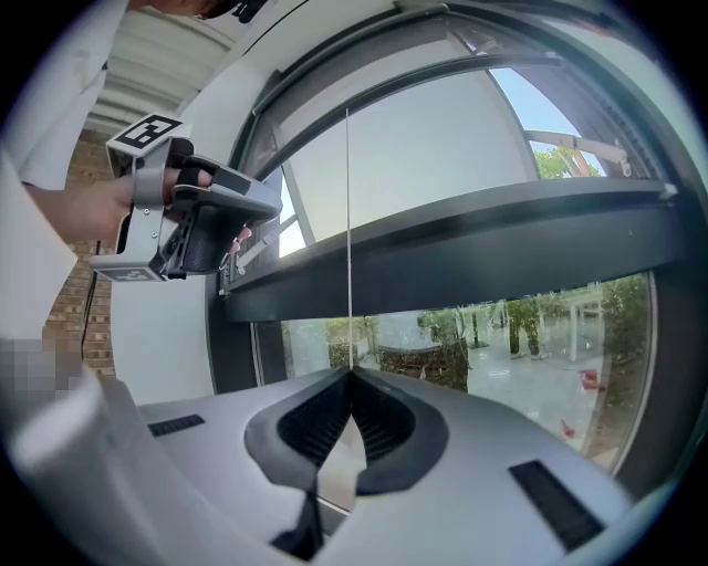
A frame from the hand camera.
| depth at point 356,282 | 7.2 in |
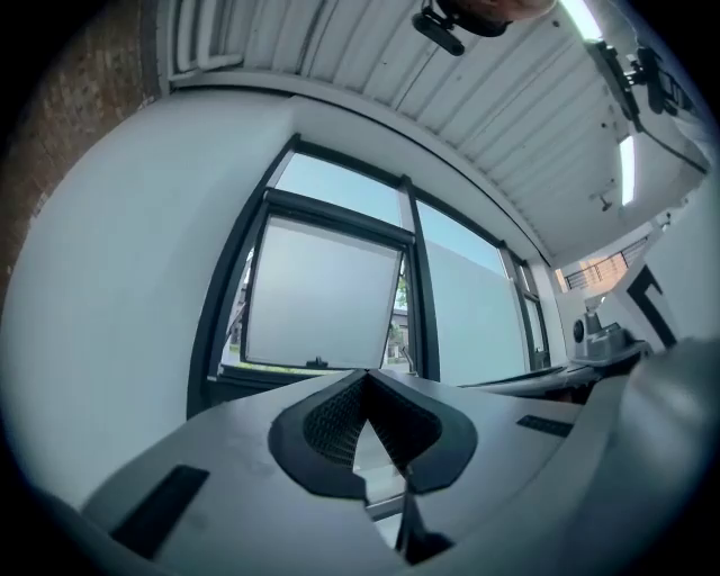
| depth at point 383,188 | 48.5 in |
